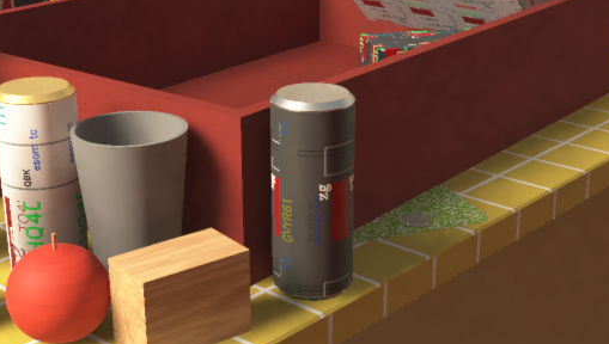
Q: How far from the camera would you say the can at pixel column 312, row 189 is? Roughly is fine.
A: 64 cm
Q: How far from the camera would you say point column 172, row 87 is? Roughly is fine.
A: 114 cm
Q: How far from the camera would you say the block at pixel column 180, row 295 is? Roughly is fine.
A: 59 cm
